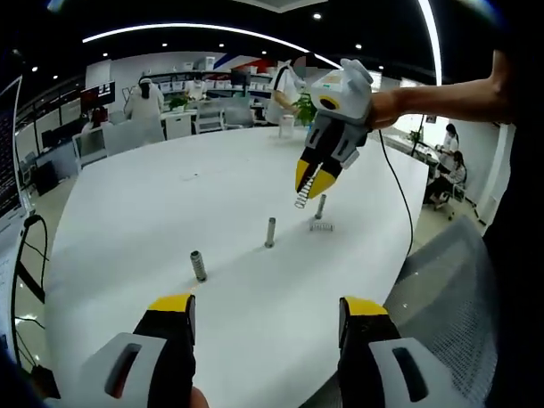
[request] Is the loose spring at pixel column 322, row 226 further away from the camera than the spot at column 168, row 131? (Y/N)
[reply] N
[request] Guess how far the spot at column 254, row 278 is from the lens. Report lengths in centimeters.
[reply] 27.0 cm
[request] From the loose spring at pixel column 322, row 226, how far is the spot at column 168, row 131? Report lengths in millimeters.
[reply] 2885 mm
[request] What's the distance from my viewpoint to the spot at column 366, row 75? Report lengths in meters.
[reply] 0.167 m
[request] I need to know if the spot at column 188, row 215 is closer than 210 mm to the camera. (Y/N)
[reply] N
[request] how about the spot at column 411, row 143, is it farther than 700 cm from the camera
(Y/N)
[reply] N
